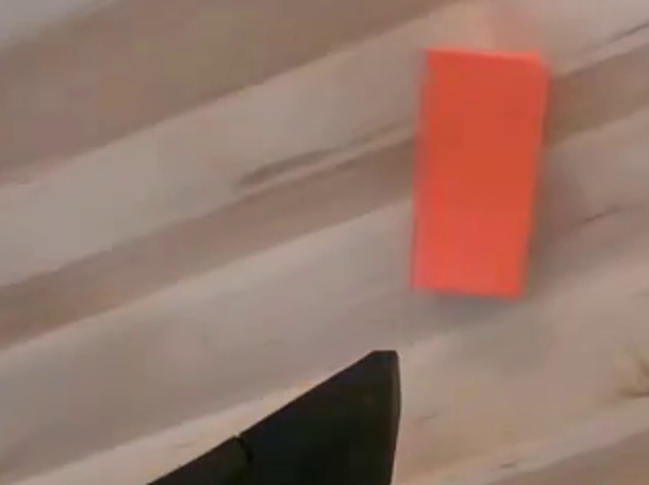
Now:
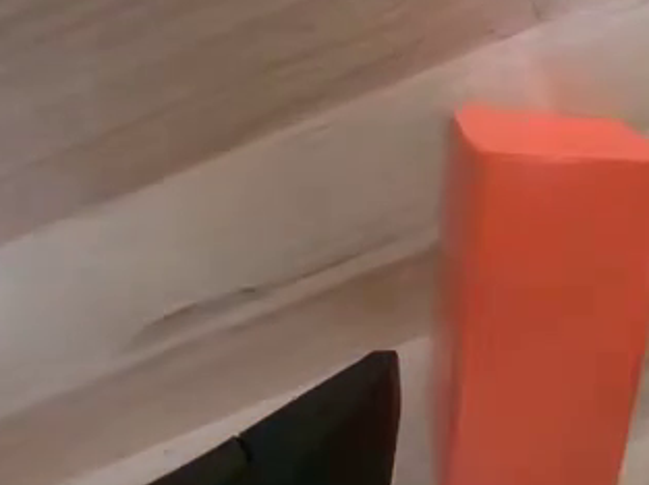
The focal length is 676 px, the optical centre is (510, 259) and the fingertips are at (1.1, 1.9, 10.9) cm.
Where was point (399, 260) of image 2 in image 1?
[397, 143]
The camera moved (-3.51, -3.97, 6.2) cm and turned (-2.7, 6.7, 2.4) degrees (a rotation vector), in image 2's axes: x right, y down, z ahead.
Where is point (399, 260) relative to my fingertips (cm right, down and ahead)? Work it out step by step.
Same point in image 1: (397, 143)
Lens distortion: small
Corrected for the turn = (397, 143) rotated by (2.7, -6.7, -2.4) degrees = (307, 113)
Shift in y = 113 − 260 = -147 px
Pixels from centre = 113 − 259 = -146 px
Depth = (focal length × move down − pixels from centre × move ahead) ÷ shift = (676 × (-3.97) − (-146) × 6.2) ÷ (-147) = (-2683.72 − (-905.2)) ÷ (-147) = -1778.52 ÷ (-147) = 12.1 cm
Right of the camera = (x − centre x) × depth ÷ focal length = (399 − 510) × 12.1 ÷ 676 = -2.0 cm
Down from the camera = (y − centre y) × depth ÷ focal length = (260 − 259) × 12.1 ÷ 676 = 0.0 cm
From the fingertips = (right, down, depth) − fingertips = (-2.0, 0.0, 12.1) − (1.1, 1.9, 10.9) = (-3.1, -1.9, 1.2) cm
Would the fingertips close on that exact spot? no
